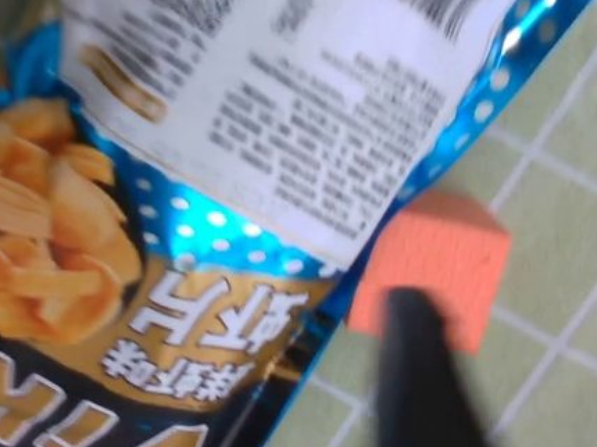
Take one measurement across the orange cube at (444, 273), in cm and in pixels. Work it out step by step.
Real size ≈ 3.3 cm
Edge pixels: (372, 251), (496, 290)
Size in pixels = sqrt((496 - 372)^2 + (290 - 251)^2) = 130 px
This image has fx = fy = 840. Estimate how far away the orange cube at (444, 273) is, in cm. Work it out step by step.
Depth = focal length * real size / size in pixels = 840 * 3.3 / 130 = 21.3 cm
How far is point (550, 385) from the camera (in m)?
0.254
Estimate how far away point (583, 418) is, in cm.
25.6
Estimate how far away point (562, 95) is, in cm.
23.4
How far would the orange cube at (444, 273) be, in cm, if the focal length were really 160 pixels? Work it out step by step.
Depth = focal length * real size / size in pixels = 160 * 3.3 / 130 = 4.1 cm
